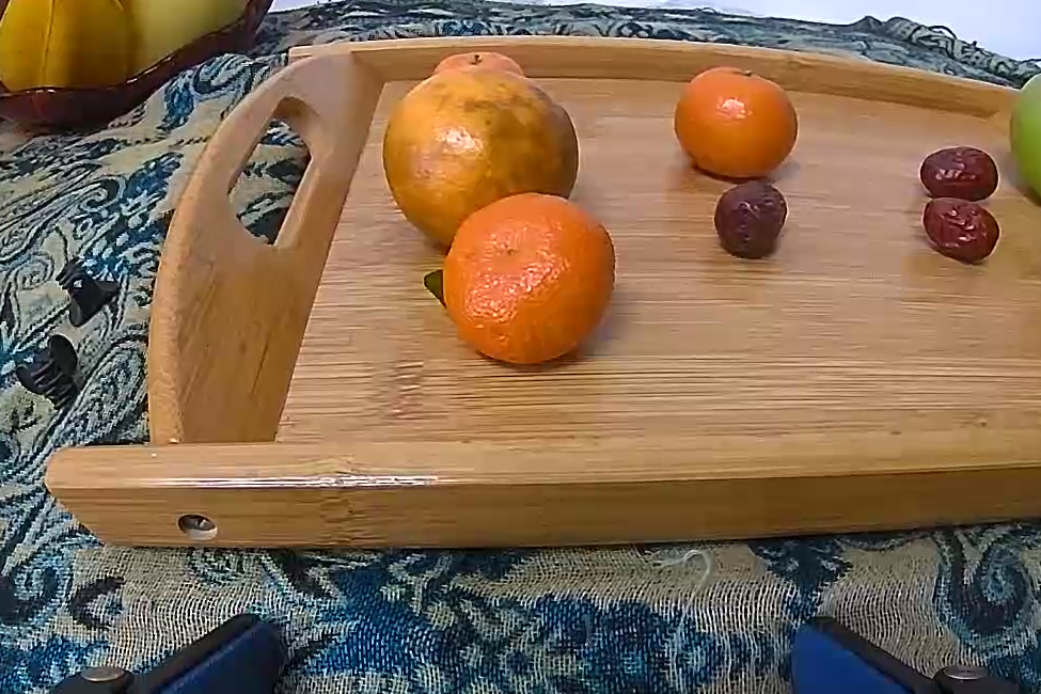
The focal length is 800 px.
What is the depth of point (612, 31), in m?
0.40
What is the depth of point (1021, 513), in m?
0.16
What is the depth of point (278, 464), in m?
0.14
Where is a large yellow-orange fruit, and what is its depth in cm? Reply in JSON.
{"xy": [474, 139], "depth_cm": 19.1}
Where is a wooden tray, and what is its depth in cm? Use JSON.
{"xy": [848, 380], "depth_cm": 19.0}
